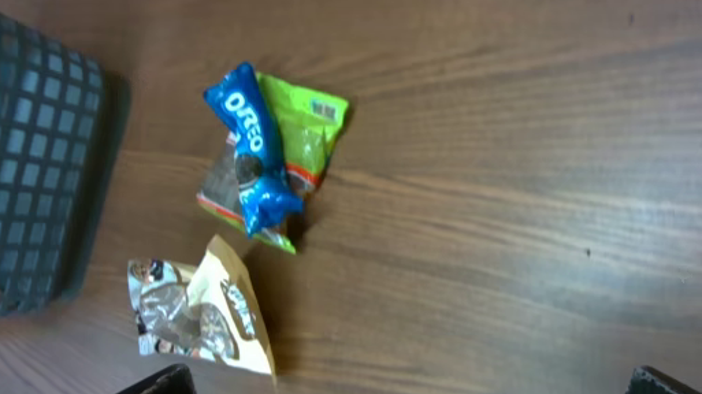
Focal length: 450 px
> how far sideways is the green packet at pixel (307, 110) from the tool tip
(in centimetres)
left: 10.6 centimetres
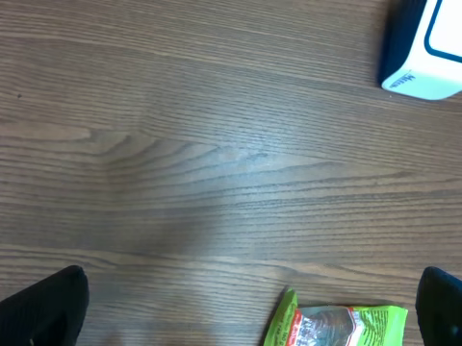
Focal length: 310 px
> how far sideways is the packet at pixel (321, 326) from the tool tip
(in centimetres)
right: 8.6 centimetres
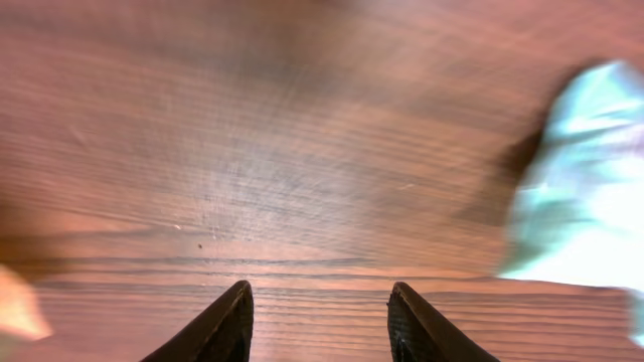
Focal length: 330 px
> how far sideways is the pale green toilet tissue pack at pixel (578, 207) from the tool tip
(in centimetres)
right: 12.6 centimetres
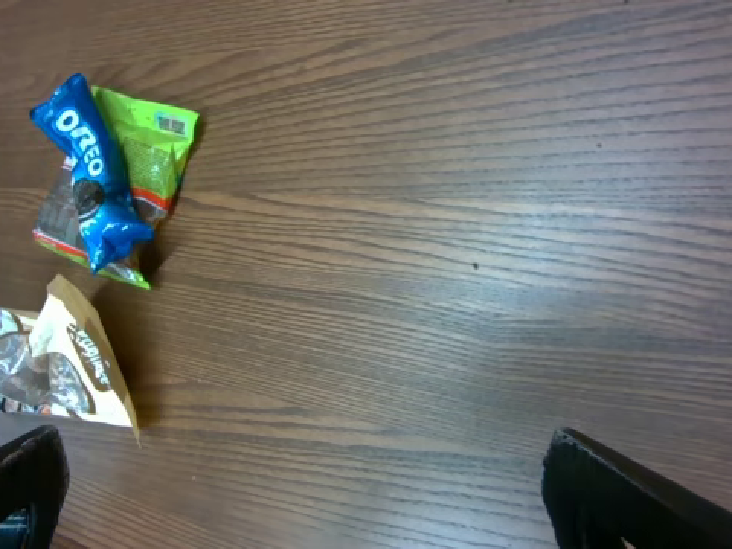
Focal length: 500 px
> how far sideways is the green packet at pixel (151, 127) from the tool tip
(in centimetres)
left: 13.7 centimetres
